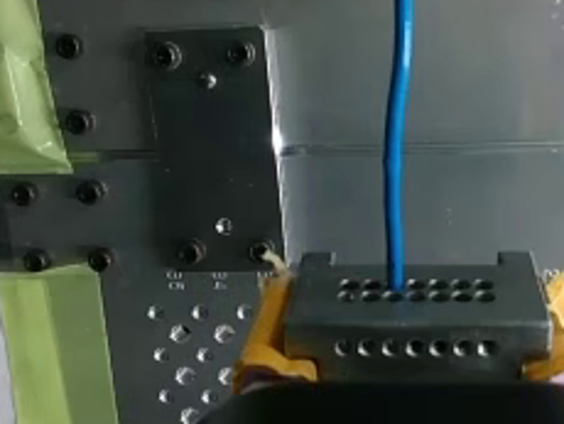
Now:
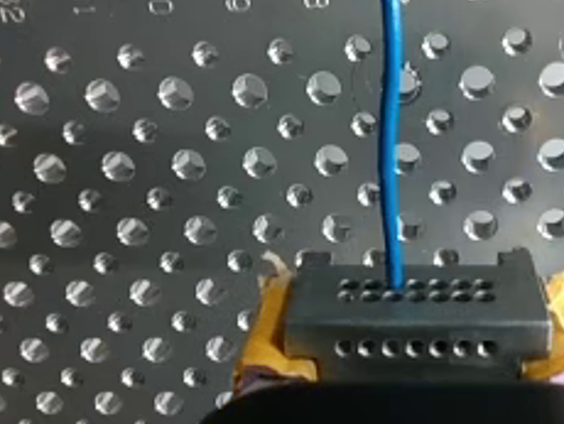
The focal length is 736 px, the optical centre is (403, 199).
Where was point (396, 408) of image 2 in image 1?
on the gripper
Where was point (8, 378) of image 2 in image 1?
out of view
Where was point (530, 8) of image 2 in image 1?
out of view
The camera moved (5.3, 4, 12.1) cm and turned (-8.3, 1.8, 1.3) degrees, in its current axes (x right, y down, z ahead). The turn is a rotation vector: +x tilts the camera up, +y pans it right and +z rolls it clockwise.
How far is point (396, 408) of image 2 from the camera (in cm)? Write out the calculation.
Same point in image 1: it moves with the camera, so can't triangulate
Depth by eye ≈ 7.7 cm
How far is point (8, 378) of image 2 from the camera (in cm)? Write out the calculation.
Same point in image 1: out of view, so can't triangulate
Depth by eye ≈ 24.0 cm
